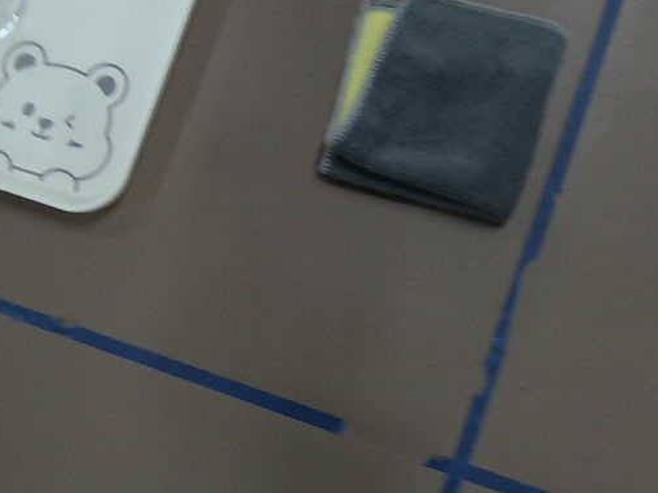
[request] How far away does pixel (427,371) sit from the point where this was shot?
[reply] ~362 millimetres.
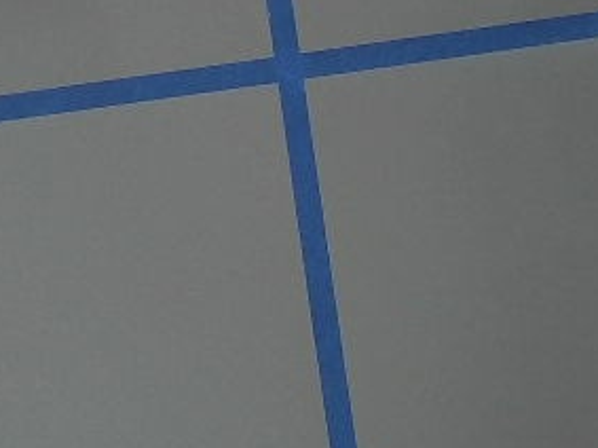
[request] How far away does pixel (77,195) sit from the point where this was shot?
[reply] ~371 millimetres.
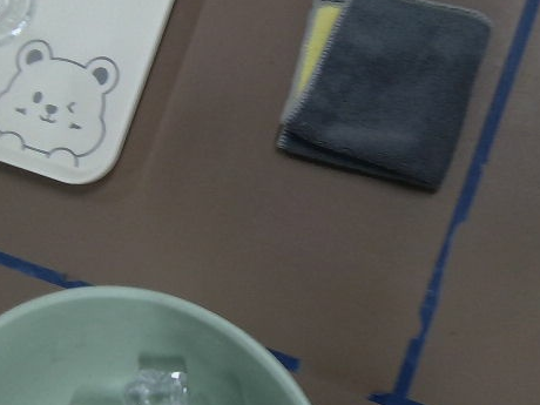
[request] How far away does pixel (439,34) sit from the point where this was shot?
[reply] ~389 millimetres.
